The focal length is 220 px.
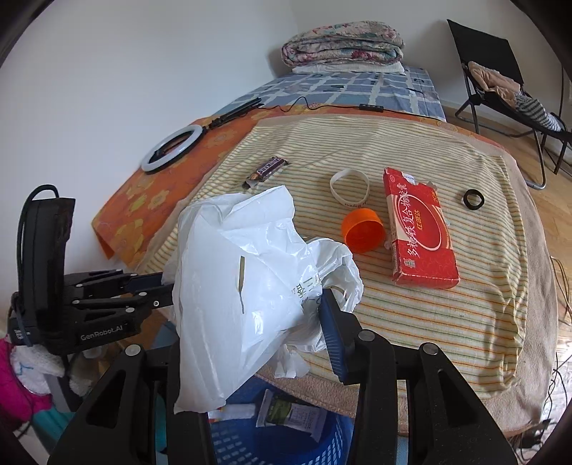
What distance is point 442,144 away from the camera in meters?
0.310

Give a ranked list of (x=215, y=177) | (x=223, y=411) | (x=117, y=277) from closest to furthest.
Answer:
(x=117, y=277) < (x=223, y=411) < (x=215, y=177)

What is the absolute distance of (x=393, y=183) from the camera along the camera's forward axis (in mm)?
228

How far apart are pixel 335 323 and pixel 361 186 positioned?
252mm

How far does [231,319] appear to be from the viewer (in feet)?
0.254

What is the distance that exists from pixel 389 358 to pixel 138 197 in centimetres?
65.4

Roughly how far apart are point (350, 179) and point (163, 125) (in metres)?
0.803

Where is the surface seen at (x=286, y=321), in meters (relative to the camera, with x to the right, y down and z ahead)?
(0.002, 0.038, 0.096)

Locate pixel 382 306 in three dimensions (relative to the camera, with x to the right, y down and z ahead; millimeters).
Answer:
(99, 67, 193)

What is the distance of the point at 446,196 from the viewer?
24.5 centimetres

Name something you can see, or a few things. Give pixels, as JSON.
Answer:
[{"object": "white plastic bag", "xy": [250, 271]}]

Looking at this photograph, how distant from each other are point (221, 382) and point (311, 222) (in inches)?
9.18

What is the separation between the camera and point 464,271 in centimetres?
18.2

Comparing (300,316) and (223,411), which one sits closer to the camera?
(300,316)

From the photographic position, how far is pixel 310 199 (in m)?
0.303

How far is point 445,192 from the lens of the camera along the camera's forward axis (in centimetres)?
24.9

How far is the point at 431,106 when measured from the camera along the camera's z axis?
499 mm

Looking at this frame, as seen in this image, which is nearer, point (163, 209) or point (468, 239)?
point (468, 239)
